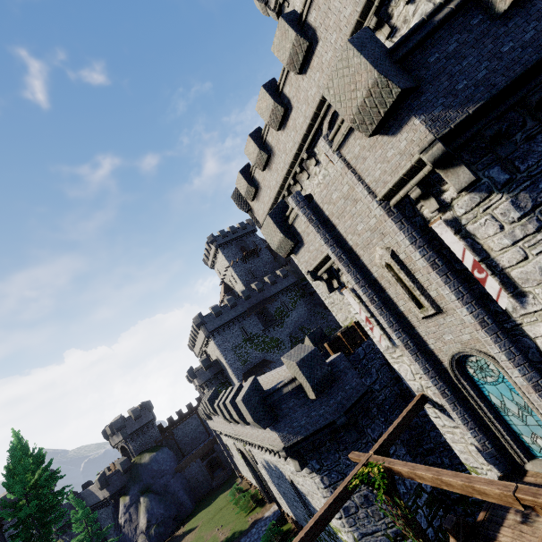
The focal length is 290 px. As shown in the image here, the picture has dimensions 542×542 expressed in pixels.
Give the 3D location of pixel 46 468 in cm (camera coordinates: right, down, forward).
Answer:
(-2525, 2218, 3241)

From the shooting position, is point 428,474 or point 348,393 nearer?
point 428,474

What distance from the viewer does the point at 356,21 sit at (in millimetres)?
10272

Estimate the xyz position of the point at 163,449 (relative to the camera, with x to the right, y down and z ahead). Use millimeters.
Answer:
(-17440, 28944, 46463)

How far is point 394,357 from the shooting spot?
11.6m

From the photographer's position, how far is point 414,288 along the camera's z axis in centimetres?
926

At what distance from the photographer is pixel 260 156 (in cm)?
1733

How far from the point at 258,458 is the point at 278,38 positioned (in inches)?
1110

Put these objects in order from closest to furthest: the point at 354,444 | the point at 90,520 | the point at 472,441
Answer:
1. the point at 472,441
2. the point at 354,444
3. the point at 90,520

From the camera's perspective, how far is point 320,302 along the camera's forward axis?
5487 cm

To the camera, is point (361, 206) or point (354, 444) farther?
point (354, 444)

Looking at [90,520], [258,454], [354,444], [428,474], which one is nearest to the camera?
[428,474]

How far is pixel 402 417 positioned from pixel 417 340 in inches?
117

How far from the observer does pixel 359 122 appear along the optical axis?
7459mm

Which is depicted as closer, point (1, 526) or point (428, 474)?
point (428, 474)

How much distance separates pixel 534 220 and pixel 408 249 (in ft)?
9.20

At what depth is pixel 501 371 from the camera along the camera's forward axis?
8247 mm

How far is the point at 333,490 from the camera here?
44.2 feet

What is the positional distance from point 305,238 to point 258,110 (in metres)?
8.33

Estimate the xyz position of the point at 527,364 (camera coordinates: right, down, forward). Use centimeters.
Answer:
(662, 242, 727)

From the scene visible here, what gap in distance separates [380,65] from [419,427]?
15.8 m

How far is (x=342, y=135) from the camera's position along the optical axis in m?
8.51

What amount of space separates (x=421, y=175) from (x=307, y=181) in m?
9.38
